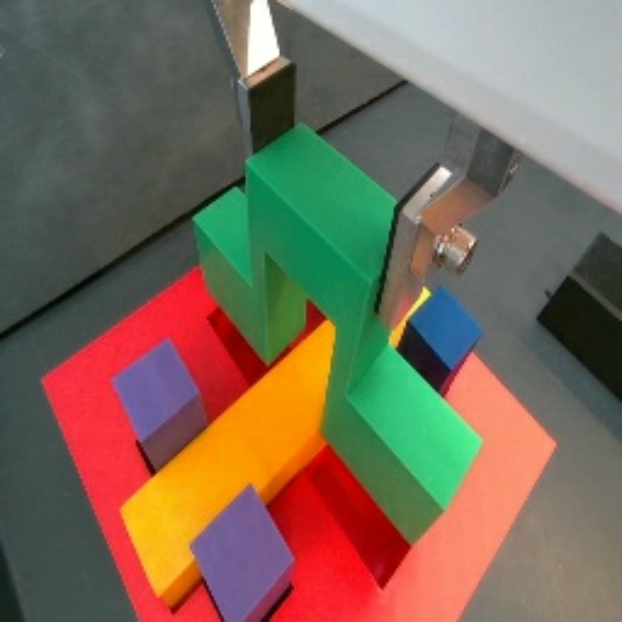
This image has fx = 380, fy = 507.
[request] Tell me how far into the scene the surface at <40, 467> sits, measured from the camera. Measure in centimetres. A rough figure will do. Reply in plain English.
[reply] The depth of the surface at <40, 467> is 26 centimetres.
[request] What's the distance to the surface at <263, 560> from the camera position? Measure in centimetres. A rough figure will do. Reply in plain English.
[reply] Seen from the camera, the surface at <263, 560> lies at a depth of 15 centimetres.
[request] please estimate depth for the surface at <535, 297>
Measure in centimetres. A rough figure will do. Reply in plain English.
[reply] The scene depth at the surface at <535, 297> is 36 centimetres.
